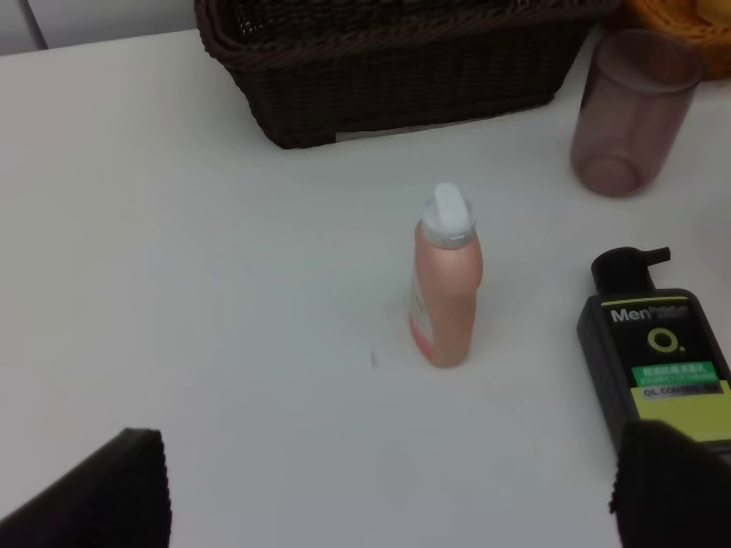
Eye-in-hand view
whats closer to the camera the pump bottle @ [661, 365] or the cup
pump bottle
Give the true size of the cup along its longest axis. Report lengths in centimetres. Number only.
10.9
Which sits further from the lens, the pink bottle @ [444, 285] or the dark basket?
dark basket
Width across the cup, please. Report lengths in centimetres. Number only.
6.3
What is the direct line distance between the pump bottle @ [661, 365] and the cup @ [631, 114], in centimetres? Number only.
16.0
